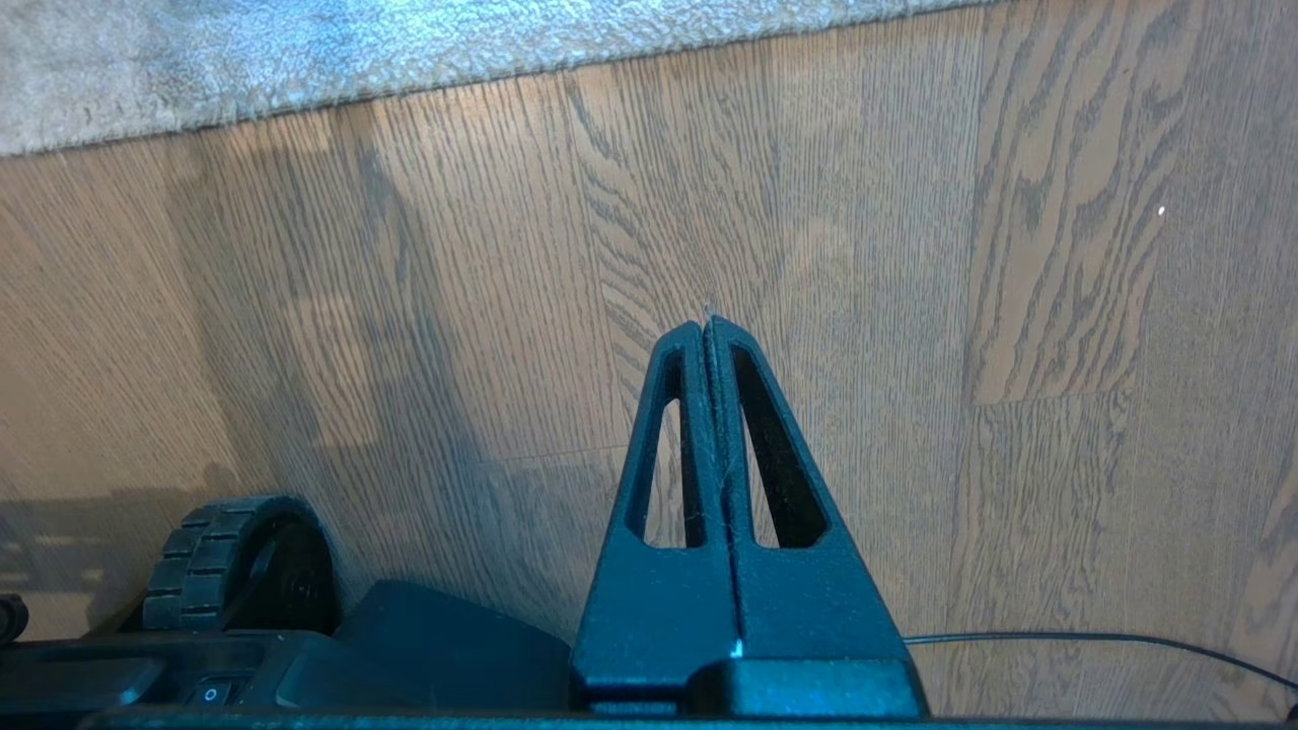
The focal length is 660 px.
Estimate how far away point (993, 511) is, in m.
0.518
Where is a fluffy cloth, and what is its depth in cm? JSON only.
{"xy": [119, 67], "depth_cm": 39.0}
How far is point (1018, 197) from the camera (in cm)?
41.9
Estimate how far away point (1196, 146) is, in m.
0.406
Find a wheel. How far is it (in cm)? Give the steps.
Pixel: (245, 566)
Edges: (158, 561), (330, 564)
Size in pixels = √((330 − 158)² + (564 − 561)²) = 172 px
Physical size ≈ 12.7 cm
Distance from the camera = focal length × physical size ÷ size in pixels = 660 × 12.7 ÷ 172 = 48.7 cm
